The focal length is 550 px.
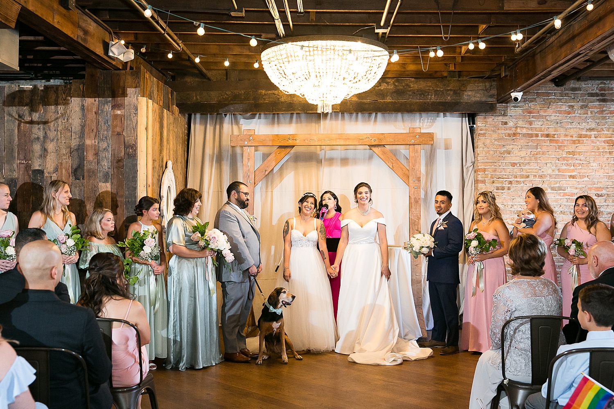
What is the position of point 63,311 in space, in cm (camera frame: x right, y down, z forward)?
(-106, 46, 242)

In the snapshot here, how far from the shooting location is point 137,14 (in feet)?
17.3

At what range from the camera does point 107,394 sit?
2801 millimetres

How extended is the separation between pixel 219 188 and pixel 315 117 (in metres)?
1.75

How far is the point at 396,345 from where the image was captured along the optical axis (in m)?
6.01

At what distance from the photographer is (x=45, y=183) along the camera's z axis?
6.13m

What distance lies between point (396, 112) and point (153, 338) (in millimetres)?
4524

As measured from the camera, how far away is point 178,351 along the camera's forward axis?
17.4 feet

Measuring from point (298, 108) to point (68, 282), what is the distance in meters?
3.83

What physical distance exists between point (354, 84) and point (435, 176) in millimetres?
3587

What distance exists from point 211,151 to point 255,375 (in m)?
3.97

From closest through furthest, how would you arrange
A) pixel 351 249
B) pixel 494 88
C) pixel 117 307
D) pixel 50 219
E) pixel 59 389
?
pixel 59 389
pixel 117 307
pixel 50 219
pixel 351 249
pixel 494 88

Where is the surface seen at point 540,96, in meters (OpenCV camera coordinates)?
(3.25, -1.50, 7.72)

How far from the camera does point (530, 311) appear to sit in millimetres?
3359

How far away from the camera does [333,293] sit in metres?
6.88

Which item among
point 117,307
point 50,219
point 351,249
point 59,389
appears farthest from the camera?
point 351,249

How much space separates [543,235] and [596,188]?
2.09m

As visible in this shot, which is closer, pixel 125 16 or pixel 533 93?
pixel 125 16

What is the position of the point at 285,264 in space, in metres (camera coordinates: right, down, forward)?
(-0.24, 0.68, 6.25)

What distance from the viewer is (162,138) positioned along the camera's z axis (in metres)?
6.94

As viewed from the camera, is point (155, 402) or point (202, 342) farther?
point (202, 342)

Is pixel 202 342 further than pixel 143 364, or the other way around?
pixel 202 342

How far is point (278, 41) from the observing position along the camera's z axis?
4430 millimetres
